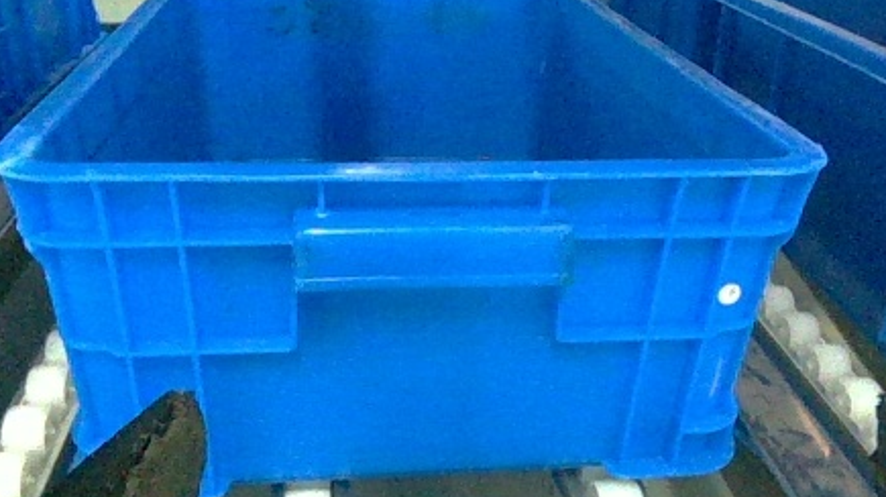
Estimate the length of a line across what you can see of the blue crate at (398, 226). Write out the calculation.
Real size ≈ 30.0 cm
Edge pixels: (29, 245), (800, 206)
Apparent size = √((800 − 29)² + (245 − 206)²) = 772 px
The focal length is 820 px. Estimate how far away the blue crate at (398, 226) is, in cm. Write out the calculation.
Depth = focal length × real size ÷ apparent size = 820 × 30.0 ÷ 772 = 31.9 cm
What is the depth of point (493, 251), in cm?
30.7
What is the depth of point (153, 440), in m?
0.085
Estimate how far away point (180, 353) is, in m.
0.325
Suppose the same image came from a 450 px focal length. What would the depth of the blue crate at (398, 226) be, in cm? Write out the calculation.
Depth = focal length × real size ÷ apparent size = 450 × 30.0 ÷ 772 = 17.5 cm
